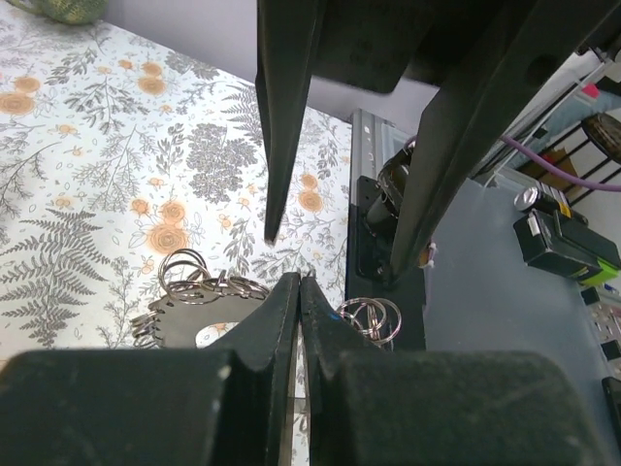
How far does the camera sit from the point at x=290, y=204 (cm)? about 56.1 centimetres
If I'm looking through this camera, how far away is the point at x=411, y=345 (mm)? about 505 millimetres
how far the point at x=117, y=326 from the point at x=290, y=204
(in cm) about 28.3 centimetres
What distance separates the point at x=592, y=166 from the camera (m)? about 2.180 metres
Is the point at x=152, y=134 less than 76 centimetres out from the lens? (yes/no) yes
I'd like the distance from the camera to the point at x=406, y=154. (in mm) about 482 millimetres
